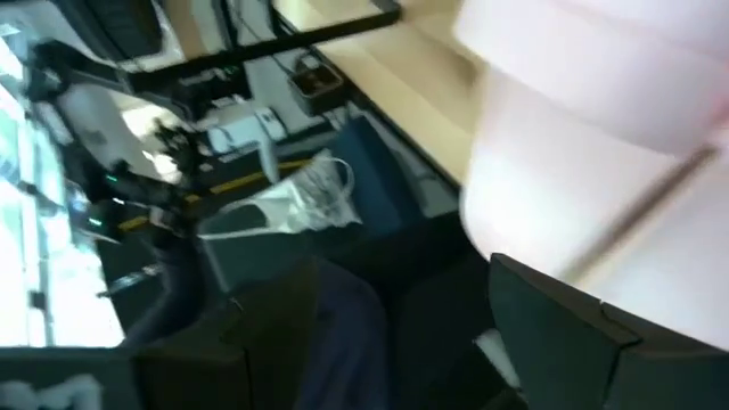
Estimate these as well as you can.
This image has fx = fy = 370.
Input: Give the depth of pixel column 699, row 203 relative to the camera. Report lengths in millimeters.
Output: 127 millimeters
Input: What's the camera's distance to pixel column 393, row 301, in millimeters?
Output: 694 millimeters
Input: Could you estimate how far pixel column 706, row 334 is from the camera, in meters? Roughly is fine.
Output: 0.14 meters
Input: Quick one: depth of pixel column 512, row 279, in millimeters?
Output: 89 millimeters
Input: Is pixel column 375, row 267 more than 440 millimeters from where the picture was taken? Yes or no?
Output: yes
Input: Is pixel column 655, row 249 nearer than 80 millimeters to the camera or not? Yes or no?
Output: no
